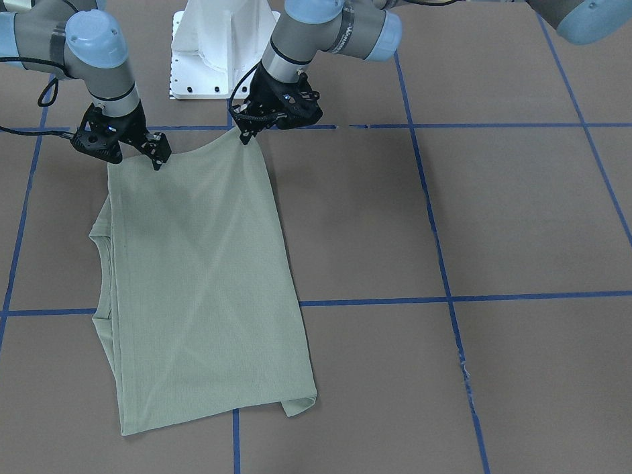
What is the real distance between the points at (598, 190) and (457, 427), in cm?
60.5
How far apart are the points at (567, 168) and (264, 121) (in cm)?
67.6
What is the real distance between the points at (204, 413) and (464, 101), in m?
0.881
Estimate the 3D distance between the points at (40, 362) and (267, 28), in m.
0.805
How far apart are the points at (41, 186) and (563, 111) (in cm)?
116.0
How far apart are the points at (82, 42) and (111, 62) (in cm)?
4.4
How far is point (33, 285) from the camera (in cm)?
84.0
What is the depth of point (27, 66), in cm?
67.8
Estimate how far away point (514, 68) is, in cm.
112.0
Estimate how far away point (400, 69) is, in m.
1.098
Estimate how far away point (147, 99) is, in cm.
102.1
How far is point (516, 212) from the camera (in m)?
0.947
